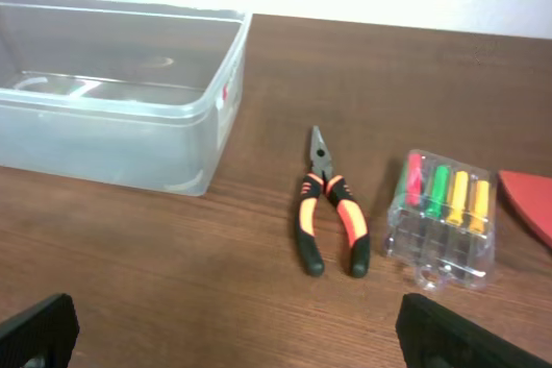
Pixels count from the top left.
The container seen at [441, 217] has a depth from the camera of 256 mm.
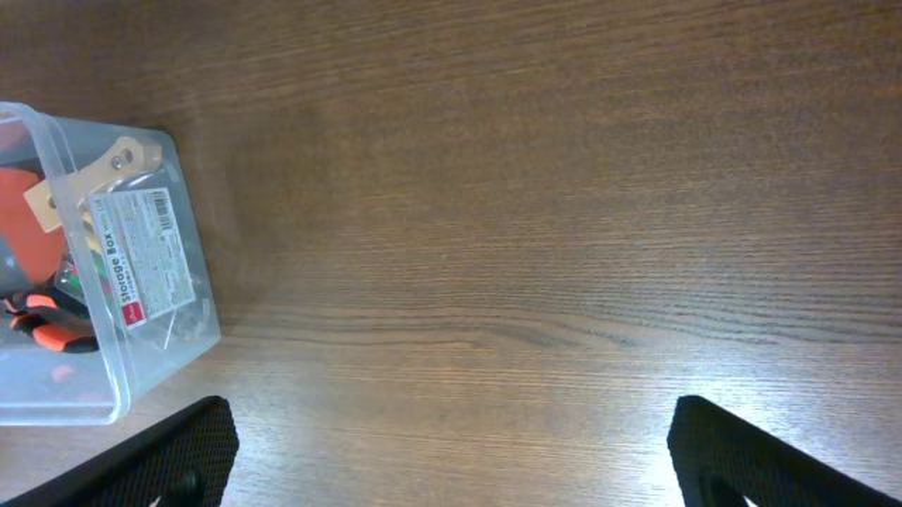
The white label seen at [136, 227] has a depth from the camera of 281 mm.
